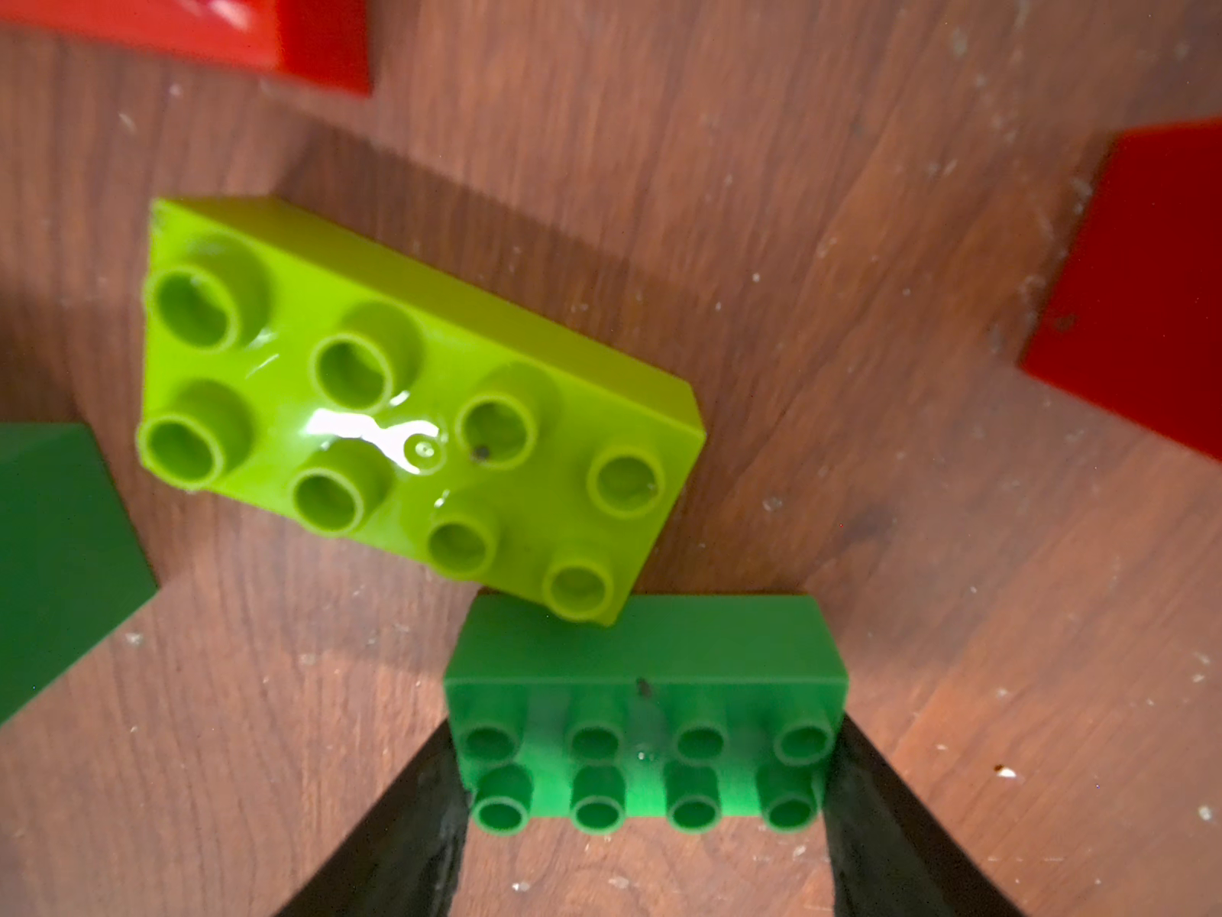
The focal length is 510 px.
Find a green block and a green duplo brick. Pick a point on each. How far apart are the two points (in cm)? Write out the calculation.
Green block: at (680, 714), depth ≈ 8.2 cm
Green duplo brick: at (43, 568), depth ≈ 7.2 cm
Difference in the image plane ≈ 9.3 cm
Depth difference = 8.2 - 7.2 = 1.0 cm
Distance = √(difference in the image plane² + depth difference²) = √(9.3² + 1.0²) = 9.4 cm
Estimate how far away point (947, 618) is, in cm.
10.4
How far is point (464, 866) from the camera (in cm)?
12.8
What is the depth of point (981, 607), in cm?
10.3
